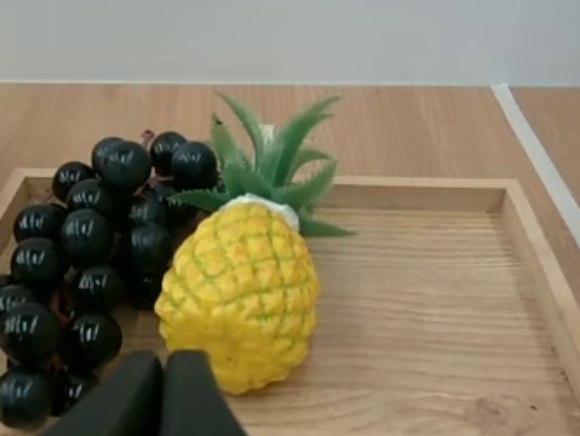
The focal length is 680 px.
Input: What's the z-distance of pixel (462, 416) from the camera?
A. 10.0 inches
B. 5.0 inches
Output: A.
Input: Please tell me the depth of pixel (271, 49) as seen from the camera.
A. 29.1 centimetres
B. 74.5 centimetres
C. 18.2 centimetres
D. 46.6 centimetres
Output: D.
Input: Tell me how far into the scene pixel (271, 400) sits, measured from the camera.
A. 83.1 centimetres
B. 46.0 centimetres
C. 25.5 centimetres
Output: C.
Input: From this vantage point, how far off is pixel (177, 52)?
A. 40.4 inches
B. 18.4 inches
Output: B.
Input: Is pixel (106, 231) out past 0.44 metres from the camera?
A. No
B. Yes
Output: A.
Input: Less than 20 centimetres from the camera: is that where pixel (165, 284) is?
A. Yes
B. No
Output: B.
